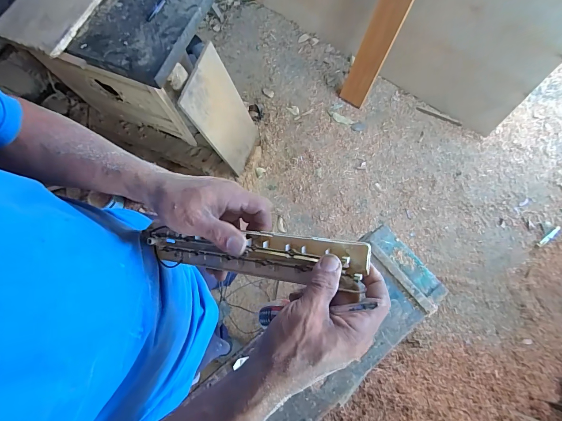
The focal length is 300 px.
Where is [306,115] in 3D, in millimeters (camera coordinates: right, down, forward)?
(134, -503, 1589)

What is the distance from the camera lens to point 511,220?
4.631 ft

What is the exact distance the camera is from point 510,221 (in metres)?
1.41

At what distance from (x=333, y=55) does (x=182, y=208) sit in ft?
5.60

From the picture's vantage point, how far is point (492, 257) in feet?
4.52

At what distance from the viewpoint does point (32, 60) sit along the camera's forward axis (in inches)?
51.25

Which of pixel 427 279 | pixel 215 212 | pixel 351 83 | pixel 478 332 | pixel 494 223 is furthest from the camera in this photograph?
pixel 351 83

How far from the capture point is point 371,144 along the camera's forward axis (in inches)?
60.06

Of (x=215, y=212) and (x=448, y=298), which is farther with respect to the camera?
(x=448, y=298)

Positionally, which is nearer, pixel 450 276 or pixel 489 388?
pixel 489 388

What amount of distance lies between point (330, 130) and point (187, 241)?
1349mm

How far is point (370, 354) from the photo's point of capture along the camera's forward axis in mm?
809

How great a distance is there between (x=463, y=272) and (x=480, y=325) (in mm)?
225

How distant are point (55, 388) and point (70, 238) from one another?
110 mm

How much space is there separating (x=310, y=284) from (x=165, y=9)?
728mm

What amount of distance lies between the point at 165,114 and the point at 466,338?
4.926 feet

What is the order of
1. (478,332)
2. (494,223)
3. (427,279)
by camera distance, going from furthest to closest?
(494,223) > (478,332) > (427,279)

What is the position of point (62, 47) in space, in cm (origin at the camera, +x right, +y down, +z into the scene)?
(-48.4, -36.1, 66.7)

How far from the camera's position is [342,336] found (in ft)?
0.78

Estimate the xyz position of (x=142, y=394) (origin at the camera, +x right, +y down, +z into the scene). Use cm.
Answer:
(-14.7, 19.5, 31.8)

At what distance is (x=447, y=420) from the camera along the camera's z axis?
1019 millimetres

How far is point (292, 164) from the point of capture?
152.4cm

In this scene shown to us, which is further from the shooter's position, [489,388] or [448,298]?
[448,298]
